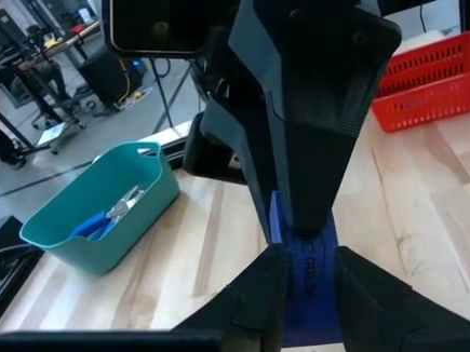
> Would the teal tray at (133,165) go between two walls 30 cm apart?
yep
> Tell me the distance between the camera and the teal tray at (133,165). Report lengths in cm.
around 58.2 cm
